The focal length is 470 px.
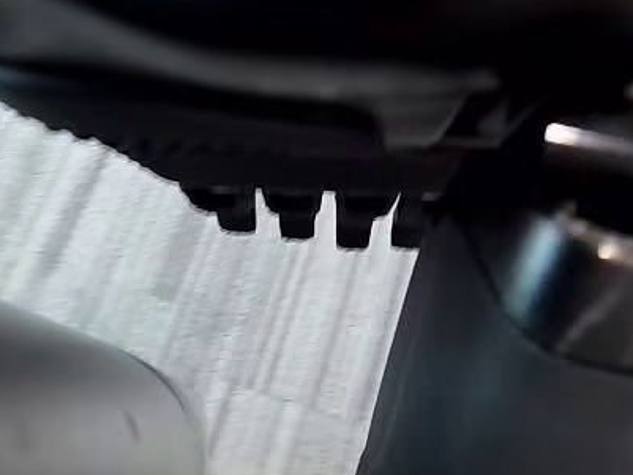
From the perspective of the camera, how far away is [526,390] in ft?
0.124

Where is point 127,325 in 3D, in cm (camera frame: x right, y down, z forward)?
(-21.2, 10.0, 52.9)

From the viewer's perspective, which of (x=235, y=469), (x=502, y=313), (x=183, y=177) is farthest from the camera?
(x=235, y=469)

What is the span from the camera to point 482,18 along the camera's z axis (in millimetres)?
41

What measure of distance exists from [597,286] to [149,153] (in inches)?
1.94

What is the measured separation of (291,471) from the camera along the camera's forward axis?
1.777 ft

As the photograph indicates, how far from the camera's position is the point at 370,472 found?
5.7cm

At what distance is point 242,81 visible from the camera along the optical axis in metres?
0.045

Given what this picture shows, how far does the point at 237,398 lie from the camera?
0.546 meters

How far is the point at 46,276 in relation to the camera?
20.38 inches

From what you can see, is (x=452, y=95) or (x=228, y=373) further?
(x=228, y=373)

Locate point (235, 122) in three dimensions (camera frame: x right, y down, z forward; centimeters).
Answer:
(-0.8, -1.1, 4.8)

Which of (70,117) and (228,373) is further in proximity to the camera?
(228,373)

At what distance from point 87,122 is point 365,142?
1.12 inches

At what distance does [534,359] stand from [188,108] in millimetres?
39

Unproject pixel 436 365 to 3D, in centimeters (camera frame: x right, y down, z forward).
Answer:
(1.2, 1.3, 4.7)

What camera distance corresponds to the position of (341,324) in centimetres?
61.7

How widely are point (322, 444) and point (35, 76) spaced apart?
0.585 m

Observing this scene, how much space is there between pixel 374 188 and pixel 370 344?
58.7cm

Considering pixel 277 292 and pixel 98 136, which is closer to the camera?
pixel 98 136

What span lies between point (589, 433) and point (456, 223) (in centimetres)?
2.3

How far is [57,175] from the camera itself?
1.809ft

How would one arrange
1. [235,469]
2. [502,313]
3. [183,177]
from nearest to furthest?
[502,313]
[183,177]
[235,469]
